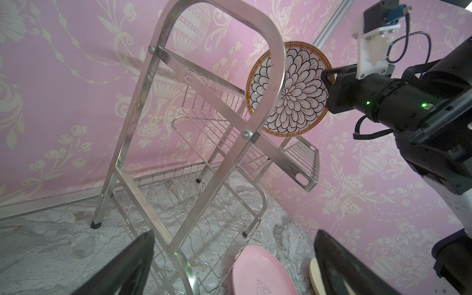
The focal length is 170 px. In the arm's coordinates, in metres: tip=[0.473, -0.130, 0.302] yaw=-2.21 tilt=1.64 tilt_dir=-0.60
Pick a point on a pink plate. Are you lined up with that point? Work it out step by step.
Pink plate: pixel (261, 277)
Where the gripper would land if lowered straight down: below the picture
Offset right in the picture ≈ 0.265 m
Offset up in the picture ≈ 0.215 m
Picture right, in the arm's axes = (cos(yaw), sin(yaw)) = (cos(-2.21), sin(-2.21)) = (-0.597, -0.803)
Picture up, in the arm's axes = (-sin(yaw), cos(yaw)) = (0.803, -0.597)
Move = offset right · picture right + offset up · picture up = 0.265 · (-0.597, -0.803) + 0.215 · (0.803, -0.597) = (0.014, -0.341) m
Target = tip + move = (0.473, -0.130) + (0.014, -0.341) = (0.487, -0.471) m
Distance to move = √(0.014² + (-0.341)²) = 0.341 m
Lined up (within 0.02 m)? 0.341 ≥ 0.02, so no
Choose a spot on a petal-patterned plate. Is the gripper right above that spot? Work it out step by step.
Petal-patterned plate: pixel (299, 112)
Where the gripper would land if lowered straight down: below the picture
Offset right in the picture ≈ 0.142 m
Offset up in the picture ≈ 0.339 m
Picture right, in the arm's axes = (cos(yaw), sin(yaw)) = (cos(-2.21), sin(-2.21)) = (-0.597, -0.803)
Picture up, in the arm's axes = (-sin(yaw), cos(yaw)) = (0.803, -0.597)
Move = offset right · picture right + offset up · picture up = 0.142 · (-0.597, -0.803) + 0.339 · (0.803, -0.597) = (0.187, -0.316) m
Target = tip + move = (0.473, -0.130) + (0.187, -0.316) = (0.660, -0.446) m
Distance to move = √(0.187² + (-0.316)²) = 0.367 m
Lined up (within 0.02 m)? 0.367 ≥ 0.02, so no
